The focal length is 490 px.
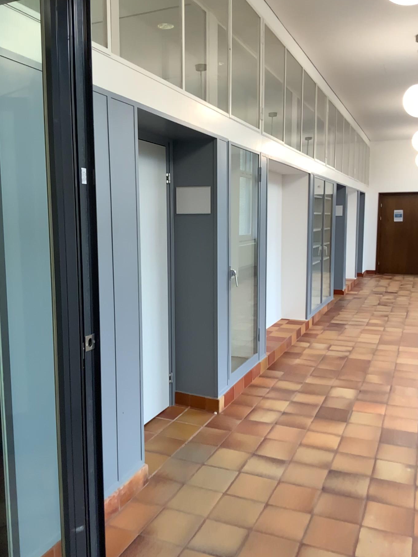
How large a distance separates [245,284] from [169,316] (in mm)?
1139

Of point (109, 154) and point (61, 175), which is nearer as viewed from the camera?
point (61, 175)

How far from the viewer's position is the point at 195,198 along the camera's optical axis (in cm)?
386

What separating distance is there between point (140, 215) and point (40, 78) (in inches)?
65.6

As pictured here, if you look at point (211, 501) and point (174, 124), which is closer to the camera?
point (211, 501)

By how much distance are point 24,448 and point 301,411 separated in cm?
244

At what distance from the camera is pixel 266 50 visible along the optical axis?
472 cm

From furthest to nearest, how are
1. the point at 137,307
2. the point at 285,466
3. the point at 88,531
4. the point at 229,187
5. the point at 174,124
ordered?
the point at 229,187
the point at 174,124
the point at 285,466
the point at 137,307
the point at 88,531

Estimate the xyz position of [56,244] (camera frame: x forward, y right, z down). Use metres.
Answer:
(1.52, -0.47, -0.10)

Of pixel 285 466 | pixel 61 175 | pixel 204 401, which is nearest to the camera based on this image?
pixel 61 175

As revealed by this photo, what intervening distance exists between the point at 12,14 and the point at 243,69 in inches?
111

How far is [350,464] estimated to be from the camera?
3.09 m

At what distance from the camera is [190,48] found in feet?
10.8

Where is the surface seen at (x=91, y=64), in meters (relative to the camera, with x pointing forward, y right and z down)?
(2.33, -0.56, -1.02)

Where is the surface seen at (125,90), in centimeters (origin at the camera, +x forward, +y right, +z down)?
(252, -43, -97)

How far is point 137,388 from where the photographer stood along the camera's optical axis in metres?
2.71

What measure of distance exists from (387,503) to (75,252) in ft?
7.32

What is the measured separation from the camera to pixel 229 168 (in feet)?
14.4

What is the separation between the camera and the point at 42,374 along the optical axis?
6.86 feet

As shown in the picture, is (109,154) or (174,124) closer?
(109,154)

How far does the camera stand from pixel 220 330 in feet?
12.8

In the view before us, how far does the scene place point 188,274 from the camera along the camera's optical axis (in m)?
3.94

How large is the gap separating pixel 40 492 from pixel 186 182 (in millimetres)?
2460
